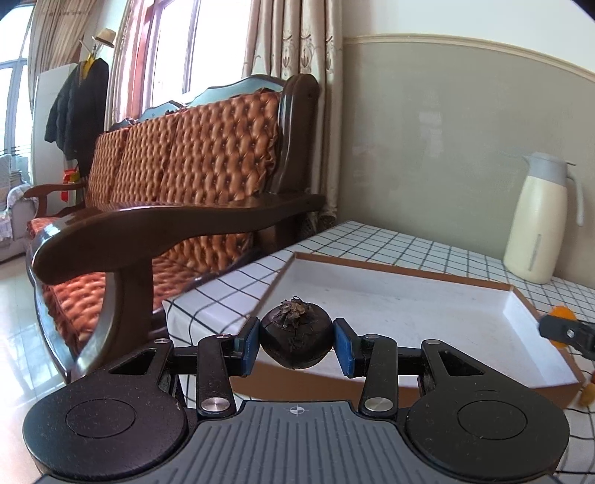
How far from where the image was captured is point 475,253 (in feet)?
1.890

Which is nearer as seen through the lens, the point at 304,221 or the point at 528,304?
the point at 528,304

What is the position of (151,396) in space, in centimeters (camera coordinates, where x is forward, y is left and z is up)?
(5.8, 3.8, -3.6)

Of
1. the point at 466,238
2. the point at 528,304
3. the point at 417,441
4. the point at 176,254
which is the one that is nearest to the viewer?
the point at 417,441

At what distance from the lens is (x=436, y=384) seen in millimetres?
65

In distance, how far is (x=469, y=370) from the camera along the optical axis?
7.3cm

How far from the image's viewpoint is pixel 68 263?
0.783ft

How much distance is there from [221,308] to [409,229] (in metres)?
0.564

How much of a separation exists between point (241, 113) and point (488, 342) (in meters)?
0.758

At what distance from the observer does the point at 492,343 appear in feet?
0.867

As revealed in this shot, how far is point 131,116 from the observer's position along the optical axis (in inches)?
55.73

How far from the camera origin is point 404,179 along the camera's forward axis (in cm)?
67.6

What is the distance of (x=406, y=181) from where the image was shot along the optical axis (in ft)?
2.211

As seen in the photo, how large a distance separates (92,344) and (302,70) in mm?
832

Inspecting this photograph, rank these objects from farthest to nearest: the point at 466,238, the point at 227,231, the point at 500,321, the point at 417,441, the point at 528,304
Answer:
the point at 466,238 → the point at 227,231 → the point at 500,321 → the point at 528,304 → the point at 417,441

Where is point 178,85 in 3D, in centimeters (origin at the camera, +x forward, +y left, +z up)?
(121.4, 65.5, 94.7)

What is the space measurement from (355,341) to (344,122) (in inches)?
29.52

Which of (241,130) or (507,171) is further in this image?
(241,130)

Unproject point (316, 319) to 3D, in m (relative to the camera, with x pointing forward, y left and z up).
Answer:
(0.135, -0.009, -0.031)

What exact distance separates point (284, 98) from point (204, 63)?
2.796 ft

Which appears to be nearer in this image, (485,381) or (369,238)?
(485,381)

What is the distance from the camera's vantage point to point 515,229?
45.4 cm

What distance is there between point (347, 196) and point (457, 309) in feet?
1.692
